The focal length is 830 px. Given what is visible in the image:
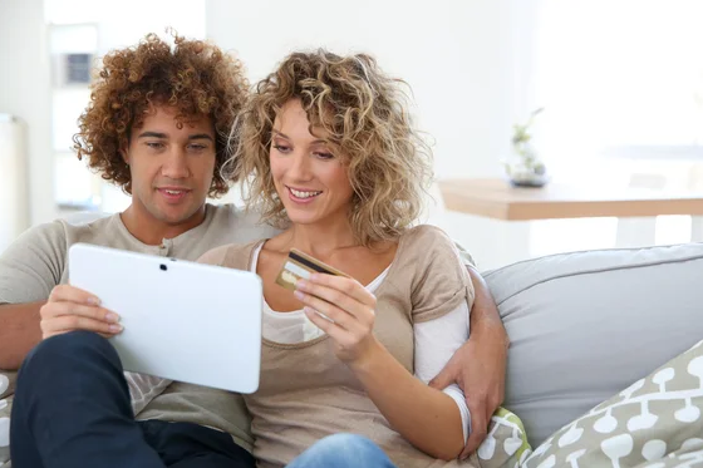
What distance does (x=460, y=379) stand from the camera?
131 cm

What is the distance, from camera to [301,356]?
52.4 inches

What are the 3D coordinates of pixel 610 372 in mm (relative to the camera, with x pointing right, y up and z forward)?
(439, -234, 1404)

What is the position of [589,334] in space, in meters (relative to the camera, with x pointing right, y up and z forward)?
(0.41, -0.17, 1.43)

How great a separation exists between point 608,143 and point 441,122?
865 mm

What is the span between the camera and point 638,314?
143 cm

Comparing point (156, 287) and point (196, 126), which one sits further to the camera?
point (196, 126)

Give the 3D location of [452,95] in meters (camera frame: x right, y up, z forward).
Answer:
(0.53, 0.73, 4.36)

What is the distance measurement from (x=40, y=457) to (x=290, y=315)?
1.47 feet

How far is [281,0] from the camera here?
166 inches

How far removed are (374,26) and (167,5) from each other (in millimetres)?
1091

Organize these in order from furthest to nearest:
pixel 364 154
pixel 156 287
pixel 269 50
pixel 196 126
1. pixel 269 50
2. pixel 196 126
3. pixel 364 154
4. pixel 156 287

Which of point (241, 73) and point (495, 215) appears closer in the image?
point (241, 73)

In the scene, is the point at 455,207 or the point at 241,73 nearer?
the point at 241,73

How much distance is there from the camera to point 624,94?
4238 mm

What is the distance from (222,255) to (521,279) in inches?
22.0

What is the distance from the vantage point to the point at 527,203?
2731 millimetres

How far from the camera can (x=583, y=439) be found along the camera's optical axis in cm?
128

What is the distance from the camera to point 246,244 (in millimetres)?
1501

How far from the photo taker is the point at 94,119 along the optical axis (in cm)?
170

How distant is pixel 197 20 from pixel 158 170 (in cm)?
287

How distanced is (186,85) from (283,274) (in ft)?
2.16

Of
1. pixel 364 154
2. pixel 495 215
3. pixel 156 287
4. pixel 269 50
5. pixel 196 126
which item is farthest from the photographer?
pixel 269 50
